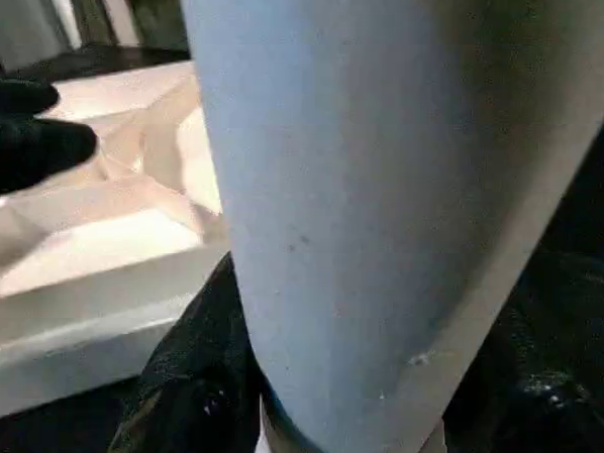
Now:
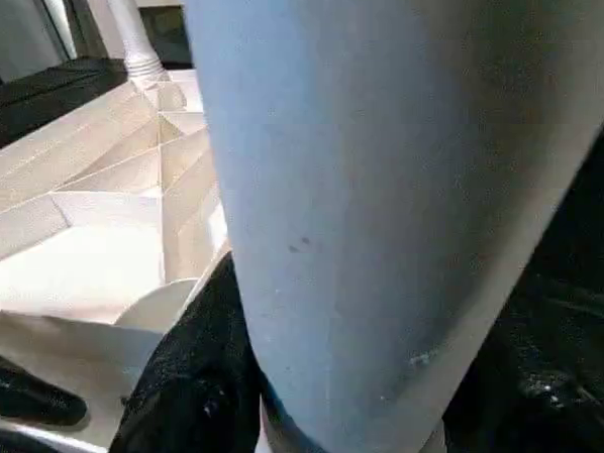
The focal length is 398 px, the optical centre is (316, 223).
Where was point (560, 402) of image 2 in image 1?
on the gripper
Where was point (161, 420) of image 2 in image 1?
on the gripper
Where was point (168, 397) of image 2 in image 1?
on the gripper
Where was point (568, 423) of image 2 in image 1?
on the gripper
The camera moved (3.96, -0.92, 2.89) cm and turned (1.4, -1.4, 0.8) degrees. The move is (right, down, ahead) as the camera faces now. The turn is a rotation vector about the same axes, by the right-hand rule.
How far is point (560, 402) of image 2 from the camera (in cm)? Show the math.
Match in image 1: it moves with the camera, so can't triangulate
Depth ≈ 5.9 cm
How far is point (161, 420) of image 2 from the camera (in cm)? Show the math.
Match in image 1: it moves with the camera, so can't triangulate
Depth ≈ 5.6 cm
